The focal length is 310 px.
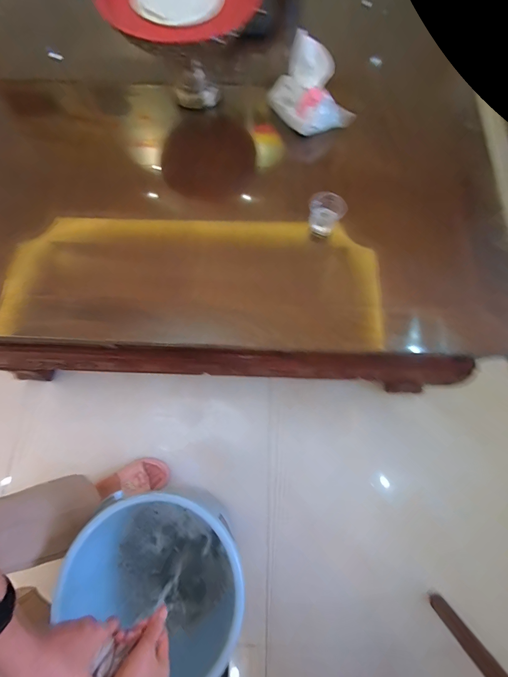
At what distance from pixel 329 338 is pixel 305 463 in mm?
604

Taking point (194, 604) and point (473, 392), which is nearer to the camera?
point (194, 604)

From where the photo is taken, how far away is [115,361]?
29.26 inches

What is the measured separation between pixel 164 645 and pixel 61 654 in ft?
0.46

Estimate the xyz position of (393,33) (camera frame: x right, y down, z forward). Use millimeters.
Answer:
(404, -883, 887)

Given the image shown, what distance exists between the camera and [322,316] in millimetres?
575

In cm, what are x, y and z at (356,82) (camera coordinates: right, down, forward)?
(32.4, -81.0, 96.9)

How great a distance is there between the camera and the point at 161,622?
1.527 feet

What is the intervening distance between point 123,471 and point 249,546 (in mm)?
446

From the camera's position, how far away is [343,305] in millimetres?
578

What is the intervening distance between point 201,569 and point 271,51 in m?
1.57

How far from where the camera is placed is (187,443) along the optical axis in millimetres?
1080

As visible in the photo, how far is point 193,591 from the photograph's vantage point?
2.445 feet

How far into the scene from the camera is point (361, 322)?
567 mm

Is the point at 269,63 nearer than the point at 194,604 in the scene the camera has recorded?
No

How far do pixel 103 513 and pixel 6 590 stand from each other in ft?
0.99

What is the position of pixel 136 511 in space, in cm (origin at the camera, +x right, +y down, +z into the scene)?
(-30.5, 44.9, 79.6)

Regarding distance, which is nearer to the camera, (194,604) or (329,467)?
(194,604)

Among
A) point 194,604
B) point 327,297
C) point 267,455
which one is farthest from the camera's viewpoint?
point 267,455

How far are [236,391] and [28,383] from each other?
66.3cm

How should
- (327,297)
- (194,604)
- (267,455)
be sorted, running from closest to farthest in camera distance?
(327,297)
(194,604)
(267,455)

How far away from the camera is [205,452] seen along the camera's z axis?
3.521ft

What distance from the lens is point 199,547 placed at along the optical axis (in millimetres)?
774
